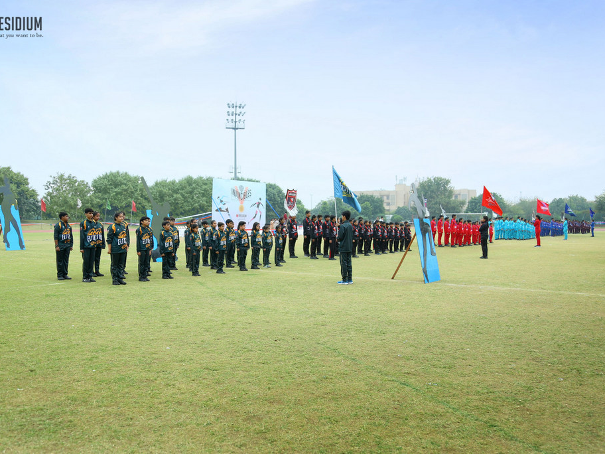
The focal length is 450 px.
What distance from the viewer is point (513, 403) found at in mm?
4033

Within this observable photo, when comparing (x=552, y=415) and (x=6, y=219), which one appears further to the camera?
(x=6, y=219)

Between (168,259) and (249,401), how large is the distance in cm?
924

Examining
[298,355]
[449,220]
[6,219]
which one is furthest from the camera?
[449,220]

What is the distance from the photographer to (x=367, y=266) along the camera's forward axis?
1569 centimetres

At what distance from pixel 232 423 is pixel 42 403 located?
1762 mm

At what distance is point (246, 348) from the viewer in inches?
220

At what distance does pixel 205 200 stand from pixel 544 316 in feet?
207

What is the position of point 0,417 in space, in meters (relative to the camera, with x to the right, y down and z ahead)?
(-2.46, 1.55, 3.57)

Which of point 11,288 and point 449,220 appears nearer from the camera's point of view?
point 11,288

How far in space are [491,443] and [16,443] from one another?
11.3 feet

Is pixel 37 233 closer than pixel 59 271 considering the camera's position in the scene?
No

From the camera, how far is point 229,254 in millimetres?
15759

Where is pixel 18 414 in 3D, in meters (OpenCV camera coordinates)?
(-2.36, 1.56, 3.64)

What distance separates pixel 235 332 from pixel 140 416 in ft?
8.94

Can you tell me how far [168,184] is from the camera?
71.7 m

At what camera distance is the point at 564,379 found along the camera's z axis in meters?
4.62

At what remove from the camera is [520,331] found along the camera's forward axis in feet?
21.4

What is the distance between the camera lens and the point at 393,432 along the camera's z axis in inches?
137

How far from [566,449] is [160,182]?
7454cm

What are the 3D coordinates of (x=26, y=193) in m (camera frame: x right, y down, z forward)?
(-43.50, -5.26, 68.97)

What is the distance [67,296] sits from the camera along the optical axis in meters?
9.12

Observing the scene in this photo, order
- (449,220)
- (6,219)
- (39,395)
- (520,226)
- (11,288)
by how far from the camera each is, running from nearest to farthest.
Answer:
(39,395), (11,288), (6,219), (449,220), (520,226)
